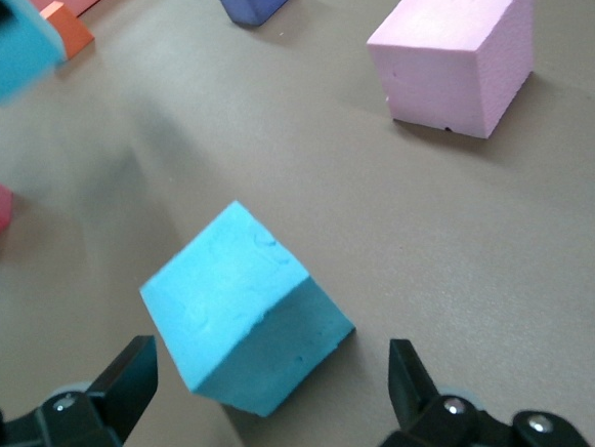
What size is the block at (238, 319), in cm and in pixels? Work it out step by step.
Physical size: about 8.2 cm
Edge pixels: (175, 256), (300, 382)
Size in pixels = sqrt((300 - 175)^2 + (382 - 256)^2) = 177 px
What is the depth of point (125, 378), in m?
0.122
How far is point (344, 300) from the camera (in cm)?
20.5
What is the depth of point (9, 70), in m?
0.290
